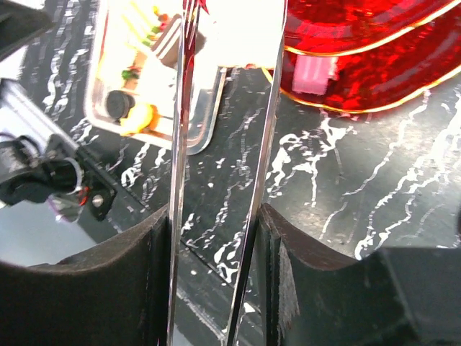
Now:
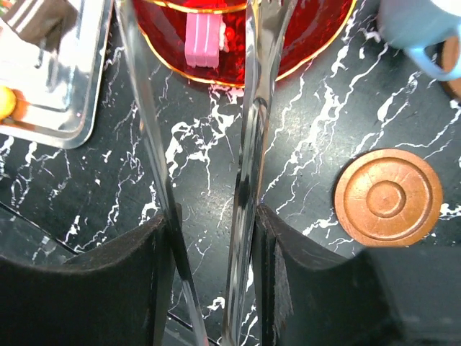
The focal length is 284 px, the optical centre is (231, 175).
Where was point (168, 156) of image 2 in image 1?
[275, 165]
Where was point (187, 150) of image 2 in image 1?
[294, 161]
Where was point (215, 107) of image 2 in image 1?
[326, 120]
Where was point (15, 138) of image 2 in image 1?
[150, 144]
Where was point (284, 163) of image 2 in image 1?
[399, 180]
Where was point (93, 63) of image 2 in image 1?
[215, 80]
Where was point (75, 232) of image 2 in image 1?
[188, 228]
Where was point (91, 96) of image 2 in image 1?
[211, 110]
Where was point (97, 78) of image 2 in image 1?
[216, 93]
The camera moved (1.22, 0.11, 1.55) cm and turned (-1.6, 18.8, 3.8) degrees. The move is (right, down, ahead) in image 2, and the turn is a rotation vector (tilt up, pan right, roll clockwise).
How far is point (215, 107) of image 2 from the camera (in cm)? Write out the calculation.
Same point in image 1: (326, 120)
Lens distortion: small
With the camera's turn undone = (326, 120) rotated by (1.6, -18.8, -3.8) degrees = (226, 112)
Disparity in x = 226 − 215 = 11 px
Pixels from centre = 226 − 231 = -5 px
Depth = (focal length × move right − pixels from centre × move ahead) ÷ disparity = (284 × 1.22 − (-5) × 1.55) ÷ 11 = (346.48 − (-7.75)) ÷ 11 = 354.23 ÷ 11 = 32.2 cm
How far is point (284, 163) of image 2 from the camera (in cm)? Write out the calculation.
Same point in image 1: (399, 180)
Lens distortion: small
With the camera's turn undone = (399, 180) rotated by (1.6, -18.8, -3.8) degrees = (290, 165)
Disparity in x = 290 − 284 = 6 px, too small to triangulate
Depth by eye ≈ 32.0 cm
